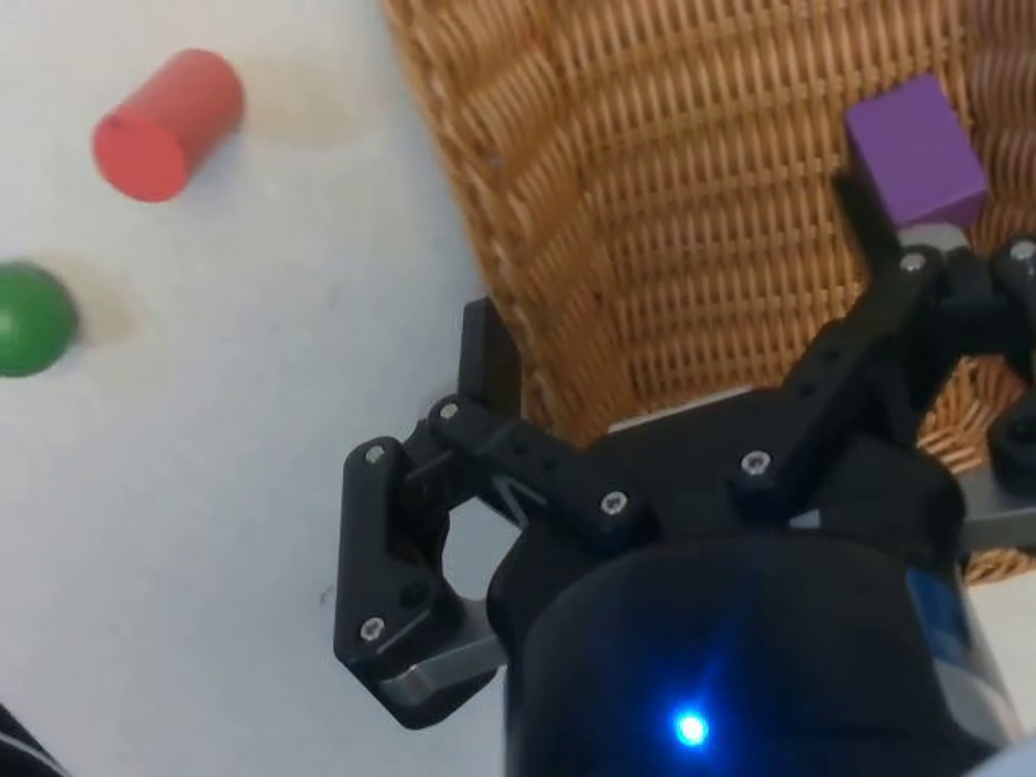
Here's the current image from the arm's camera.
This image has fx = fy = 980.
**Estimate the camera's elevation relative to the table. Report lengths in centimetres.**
About 33.6 cm

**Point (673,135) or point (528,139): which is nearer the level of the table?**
Point (673,135)

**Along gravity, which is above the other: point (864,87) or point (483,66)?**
Point (483,66)

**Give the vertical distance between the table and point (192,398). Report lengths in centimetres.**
About 0.0 cm

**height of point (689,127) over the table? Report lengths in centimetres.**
About 1.5 cm

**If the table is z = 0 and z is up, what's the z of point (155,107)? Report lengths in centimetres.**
About 4.8 cm

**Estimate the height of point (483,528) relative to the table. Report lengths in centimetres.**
About 0.0 cm

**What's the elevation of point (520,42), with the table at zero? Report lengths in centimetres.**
About 2.6 cm

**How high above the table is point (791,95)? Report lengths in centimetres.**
About 1.6 cm

